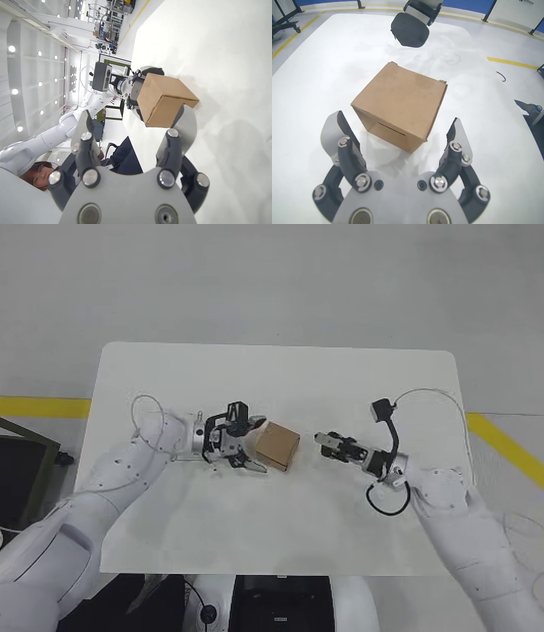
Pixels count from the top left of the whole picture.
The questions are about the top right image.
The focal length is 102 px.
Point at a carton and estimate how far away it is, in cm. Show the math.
Pixel: (401, 110)
Opposite edges: (362, 90), (434, 120)
Apparent size = √((434 − 362)² + (120 − 90)²) = 78 px
Physical size ≈ 7.9 cm
Depth = focal length × physical size / apparent size = 102 × 7.9 / 78 = 10.3 cm
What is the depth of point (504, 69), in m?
1.277
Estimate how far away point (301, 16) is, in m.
1.940
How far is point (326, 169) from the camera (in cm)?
13.2
